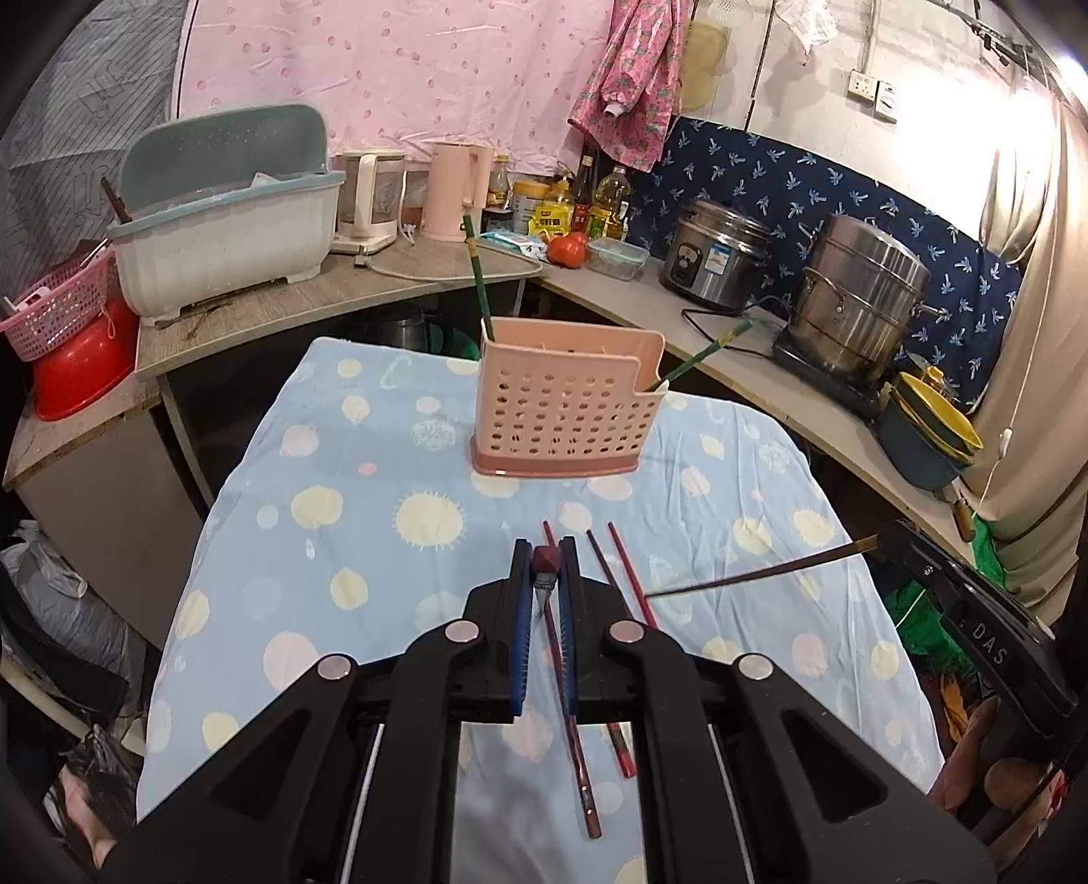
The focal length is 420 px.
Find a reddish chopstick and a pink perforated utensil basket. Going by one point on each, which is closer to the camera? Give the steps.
Reddish chopstick: at (617, 738), depth ~ 23.8 cm
Pink perforated utensil basket: at (564, 406), depth ~ 39.3 cm
Depths: 23.8 < 39.3
Closer: reddish chopstick
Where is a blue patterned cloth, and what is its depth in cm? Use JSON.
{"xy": [783, 185], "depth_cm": 88.8}
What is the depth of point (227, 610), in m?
0.241
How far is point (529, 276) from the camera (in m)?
0.808
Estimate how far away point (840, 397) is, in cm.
71.8
